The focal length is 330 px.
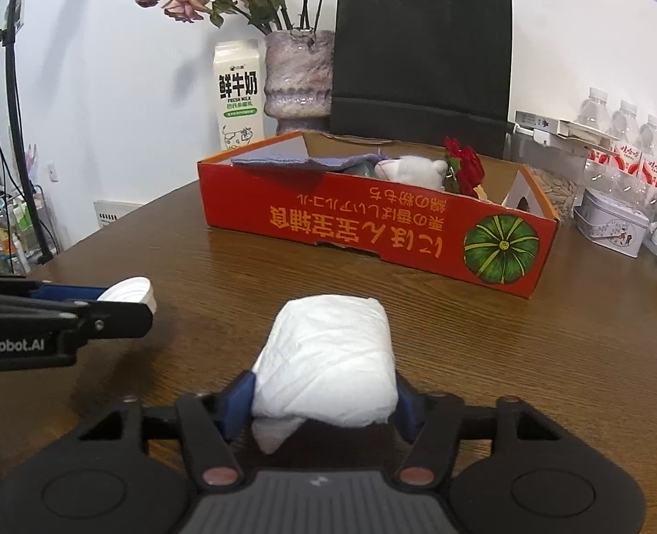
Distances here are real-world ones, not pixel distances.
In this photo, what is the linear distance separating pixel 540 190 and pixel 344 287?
20.7cm

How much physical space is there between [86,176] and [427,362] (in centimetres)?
126.9

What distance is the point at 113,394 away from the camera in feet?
0.486

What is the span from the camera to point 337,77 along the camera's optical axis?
1.409 ft

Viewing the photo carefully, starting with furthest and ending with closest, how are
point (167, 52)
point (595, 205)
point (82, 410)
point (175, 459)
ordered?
1. point (167, 52)
2. point (595, 205)
3. point (82, 410)
4. point (175, 459)

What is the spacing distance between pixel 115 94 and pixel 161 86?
21.6 centimetres

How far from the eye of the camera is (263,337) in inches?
7.65

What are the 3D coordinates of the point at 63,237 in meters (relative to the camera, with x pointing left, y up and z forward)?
(1.267, 0.181, 1.233)

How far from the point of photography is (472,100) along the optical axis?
0.365m

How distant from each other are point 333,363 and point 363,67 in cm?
43.9

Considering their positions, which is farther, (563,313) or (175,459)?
(563,313)

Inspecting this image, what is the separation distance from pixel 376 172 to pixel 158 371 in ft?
0.773

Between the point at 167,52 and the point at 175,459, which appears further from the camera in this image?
the point at 167,52

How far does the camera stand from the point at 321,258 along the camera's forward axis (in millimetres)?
277

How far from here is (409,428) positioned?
88 mm

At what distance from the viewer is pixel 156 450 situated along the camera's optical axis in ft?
0.374

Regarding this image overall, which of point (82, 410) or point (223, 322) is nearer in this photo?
point (82, 410)

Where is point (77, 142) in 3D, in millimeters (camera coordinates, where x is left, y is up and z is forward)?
(881, 474, 883)

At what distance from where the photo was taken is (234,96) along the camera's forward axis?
446 millimetres

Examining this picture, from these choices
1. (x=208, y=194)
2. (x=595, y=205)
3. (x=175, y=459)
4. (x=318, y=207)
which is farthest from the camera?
(x=595, y=205)

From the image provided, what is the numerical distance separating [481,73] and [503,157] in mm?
117

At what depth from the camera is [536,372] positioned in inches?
6.57

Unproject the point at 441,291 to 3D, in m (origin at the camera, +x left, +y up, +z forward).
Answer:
(-0.084, -0.017, 0.237)
